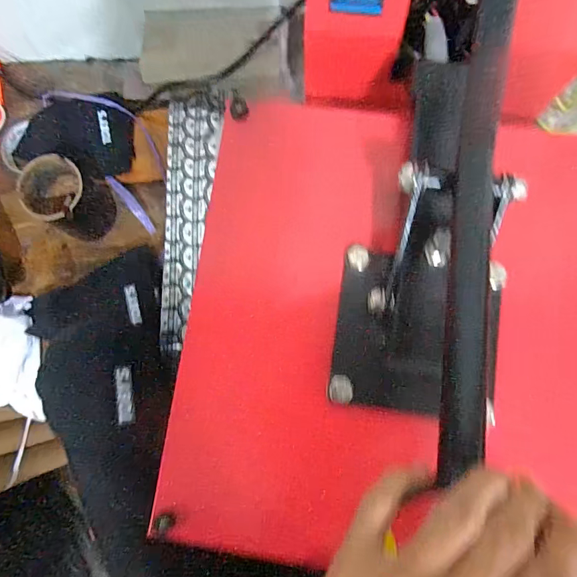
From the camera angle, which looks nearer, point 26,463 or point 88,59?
point 88,59

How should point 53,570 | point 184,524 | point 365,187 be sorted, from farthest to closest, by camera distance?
point 53,570 → point 365,187 → point 184,524

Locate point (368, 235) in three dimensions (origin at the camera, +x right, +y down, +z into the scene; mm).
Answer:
(68, -45, 345)

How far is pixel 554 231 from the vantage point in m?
0.405

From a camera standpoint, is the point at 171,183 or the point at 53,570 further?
the point at 53,570

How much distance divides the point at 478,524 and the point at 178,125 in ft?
1.816

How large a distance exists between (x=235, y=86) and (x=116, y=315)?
0.357 m

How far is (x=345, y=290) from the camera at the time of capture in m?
0.330

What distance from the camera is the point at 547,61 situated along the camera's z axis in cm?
38.7

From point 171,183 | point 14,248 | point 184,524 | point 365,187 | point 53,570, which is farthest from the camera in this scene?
point 53,570

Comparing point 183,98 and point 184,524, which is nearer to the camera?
point 184,524

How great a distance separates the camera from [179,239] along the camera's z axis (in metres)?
0.515

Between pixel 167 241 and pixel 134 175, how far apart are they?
0.152 meters

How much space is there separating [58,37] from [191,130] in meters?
0.289

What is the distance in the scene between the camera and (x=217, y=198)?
356 millimetres

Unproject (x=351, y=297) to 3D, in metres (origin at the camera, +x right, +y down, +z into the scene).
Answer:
(0.052, 0.008, 0.331)

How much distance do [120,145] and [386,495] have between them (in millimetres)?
609

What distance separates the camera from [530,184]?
42.3cm

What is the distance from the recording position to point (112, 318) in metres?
0.516

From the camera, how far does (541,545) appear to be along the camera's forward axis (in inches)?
5.99

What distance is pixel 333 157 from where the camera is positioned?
367mm

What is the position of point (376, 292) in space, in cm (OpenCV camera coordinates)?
(6.8, 0.4, 30.7)
